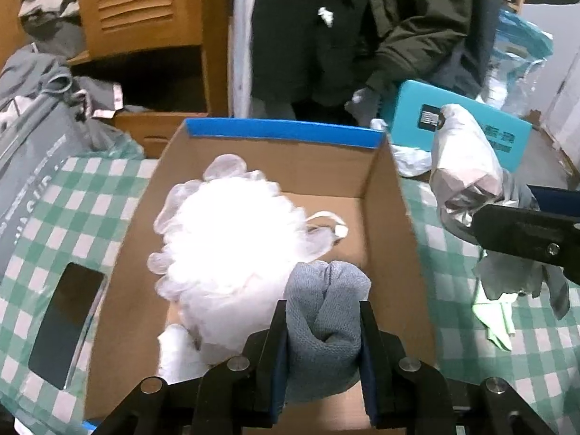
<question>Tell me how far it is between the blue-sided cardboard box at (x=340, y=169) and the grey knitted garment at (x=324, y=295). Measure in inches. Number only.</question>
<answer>9.6</answer>
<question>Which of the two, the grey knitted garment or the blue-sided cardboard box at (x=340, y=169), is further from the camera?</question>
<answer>blue-sided cardboard box</answer>
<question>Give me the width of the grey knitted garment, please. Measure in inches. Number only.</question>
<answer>1.0</answer>
